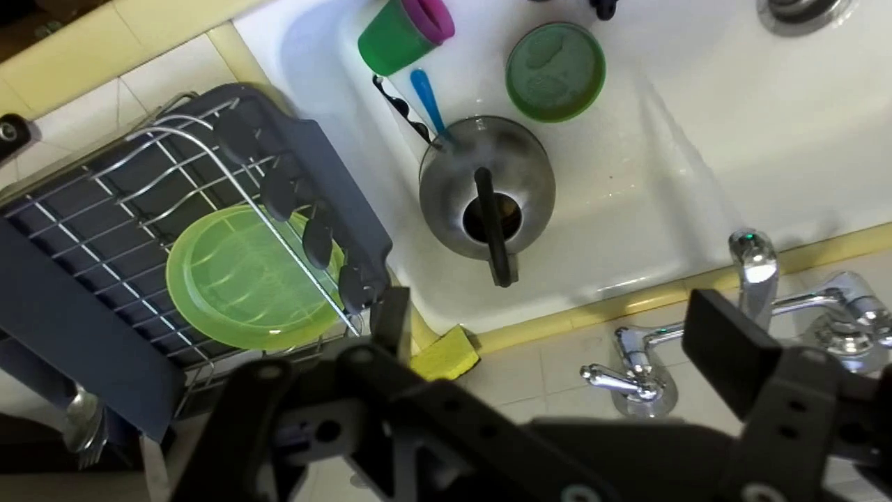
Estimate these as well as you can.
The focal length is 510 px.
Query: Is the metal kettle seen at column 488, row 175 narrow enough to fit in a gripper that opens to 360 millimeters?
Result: Yes.
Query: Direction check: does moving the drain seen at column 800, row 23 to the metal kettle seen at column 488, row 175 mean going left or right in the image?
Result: Left.
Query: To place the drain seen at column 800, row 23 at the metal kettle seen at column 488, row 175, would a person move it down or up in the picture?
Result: Down.
